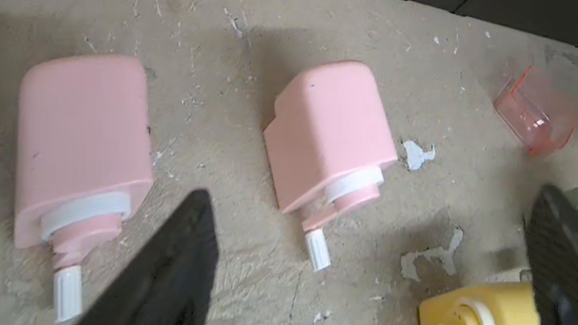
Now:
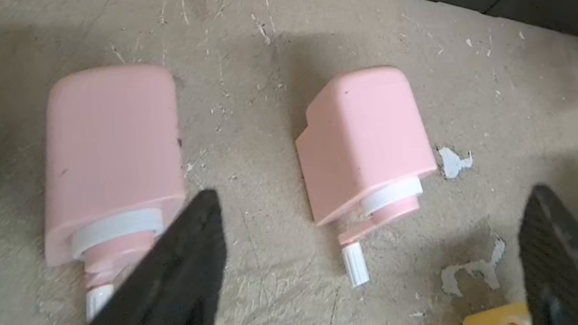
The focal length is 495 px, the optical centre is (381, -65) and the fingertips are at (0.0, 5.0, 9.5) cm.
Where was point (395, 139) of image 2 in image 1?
[359, 131]
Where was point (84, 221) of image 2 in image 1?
[53, 203]
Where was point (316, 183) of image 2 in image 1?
[282, 171]
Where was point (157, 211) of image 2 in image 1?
[125, 195]
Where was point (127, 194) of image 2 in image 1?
[96, 178]
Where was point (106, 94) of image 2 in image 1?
[78, 83]
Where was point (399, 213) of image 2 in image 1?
[360, 200]
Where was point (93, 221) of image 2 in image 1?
[62, 203]
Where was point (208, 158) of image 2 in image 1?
[177, 147]
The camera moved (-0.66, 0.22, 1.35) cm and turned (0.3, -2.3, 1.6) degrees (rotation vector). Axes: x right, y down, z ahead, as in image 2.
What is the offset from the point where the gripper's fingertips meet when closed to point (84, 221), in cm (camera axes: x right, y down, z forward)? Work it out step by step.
Match in image 1: (53, 203)
Lens distortion: small
Corrected for the turn = (53, 203) rotated by (-0.3, 2.3, -1.6) degrees = (87, 208)
Disparity in y = 208 - 221 = -13 px
Pixels from centre = 208 - (-65) = 273 px
Depth = (focal length * move down - pixels from centre * move ahead) / disparity = (495 * 0.22 - 273 * 1.35) / (-13) = (108.9 - 368.55) / (-13) = -259.65 / (-13) = 20.0 cm
Right of the camera ~ -12.0 cm
Down from the camera ~ 10.8 cm
From the fingertips = (right, down, depth) - fingertips = (-12.0, 10.8, 20.0) - (0.0, 5.0, 9.5) = (-12.0, 5.8, 10.5) cm
Between the fingers? no
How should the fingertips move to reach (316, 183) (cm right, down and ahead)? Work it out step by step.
Match in image 1: (282, 171)
Lens distortion: small
Corrected for the turn = (282, 171) rotated by (-0.3, 2.3, -1.6) degrees = (309, 175)
Disparity in y = 175 - 183 = -8 px, too small to triangulate
Depth by eye ~ 30.1 cm
Right of the camera ~ -3.9 cm
Down from the camera ~ 14.1 cm
From the fingertips = (right, down, depth) - fingertips = (-3.9, 14.1, 30.1) - (0.0, 5.0, 9.5) = (-3.9, 9.1, 20.6) cm
Between the fingers? no
